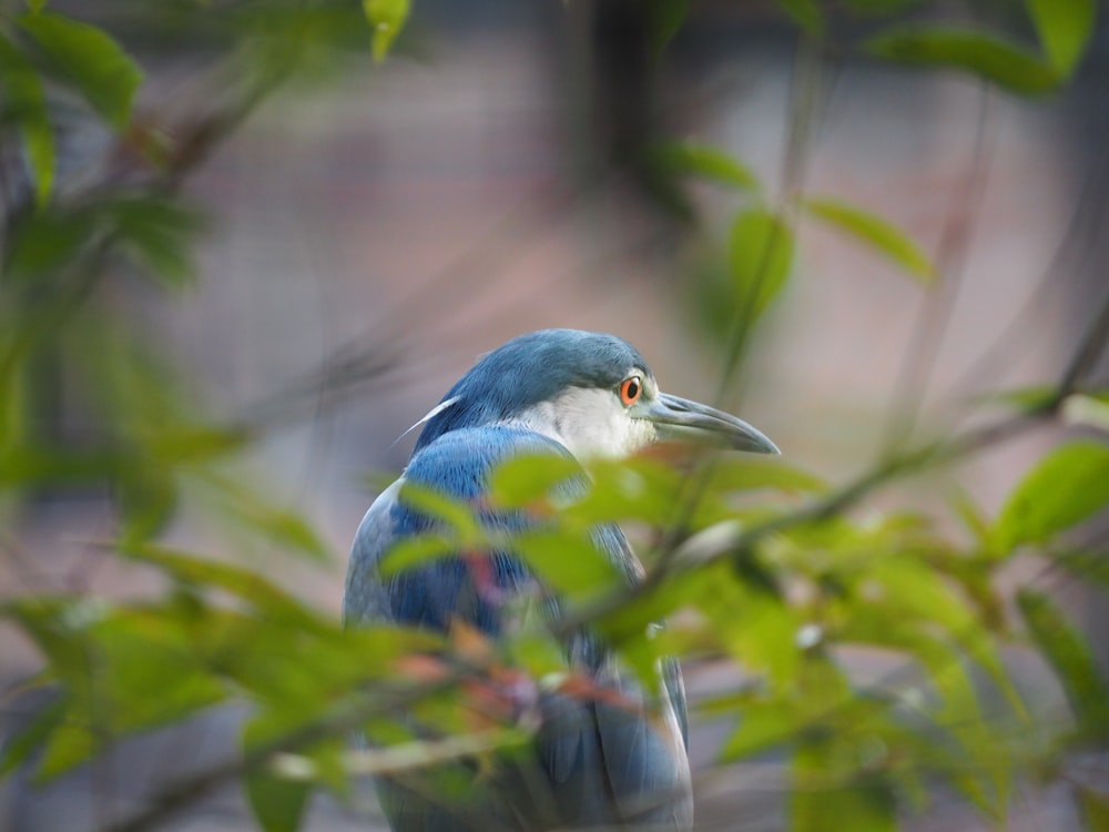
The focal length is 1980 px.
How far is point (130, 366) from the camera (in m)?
0.818
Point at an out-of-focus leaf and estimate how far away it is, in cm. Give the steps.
Pixel: (227, 582)
Opposite edges: (125, 549), (321, 620)
Size in pixels = √((321 − 125)² + (620 − 549)²) = 208 px
Physical size ≈ 7.5 cm
Distance from the camera = focal length × physical size / size in pixels = 1980 × 7.5 / 208 = 71.4 cm
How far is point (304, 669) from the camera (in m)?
0.714
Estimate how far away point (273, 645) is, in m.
0.711
